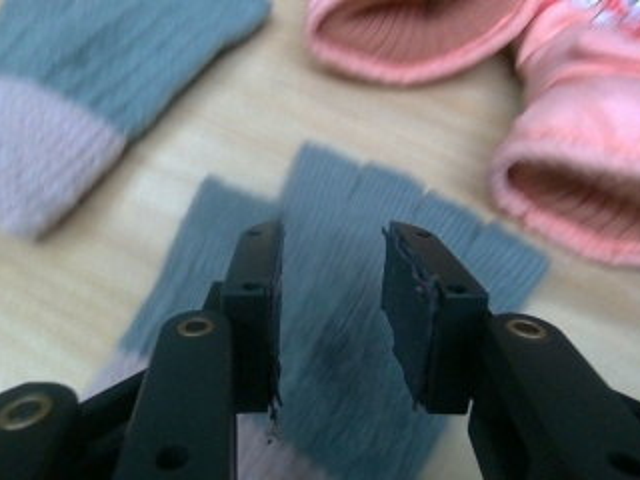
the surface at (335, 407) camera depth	10 cm.
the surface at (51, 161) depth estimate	14 cm.
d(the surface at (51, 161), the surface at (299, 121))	10 cm.
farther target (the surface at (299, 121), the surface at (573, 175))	The surface at (299, 121).
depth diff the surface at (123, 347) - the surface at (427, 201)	-3 cm.
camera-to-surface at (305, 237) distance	14 cm.
